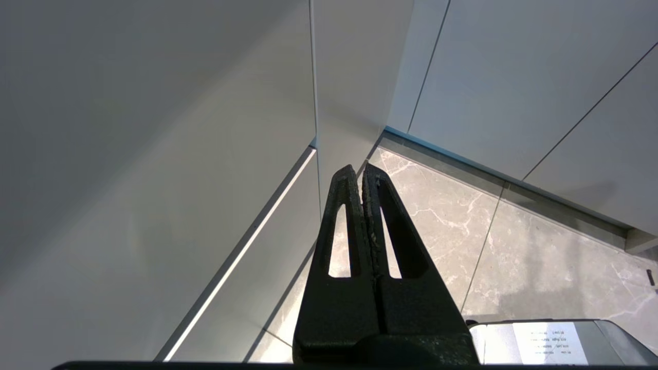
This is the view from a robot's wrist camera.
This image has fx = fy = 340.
hey which is further back, the spot at pixel column 303, row 64 or the spot at pixel column 43, row 152
a. the spot at pixel column 303, row 64 b. the spot at pixel column 43, row 152
-> a
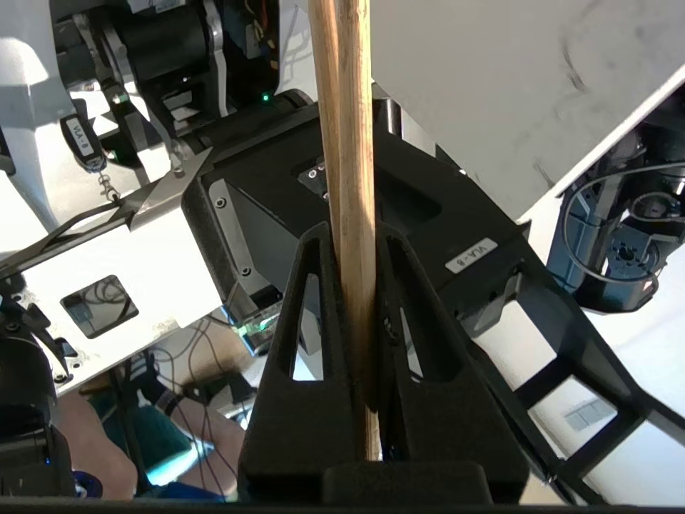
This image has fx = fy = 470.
hey which is further back, the spot at pixel column 207, row 430 or the spot at pixel column 573, row 93
a. the spot at pixel column 573, row 93 b. the spot at pixel column 207, row 430
-> b
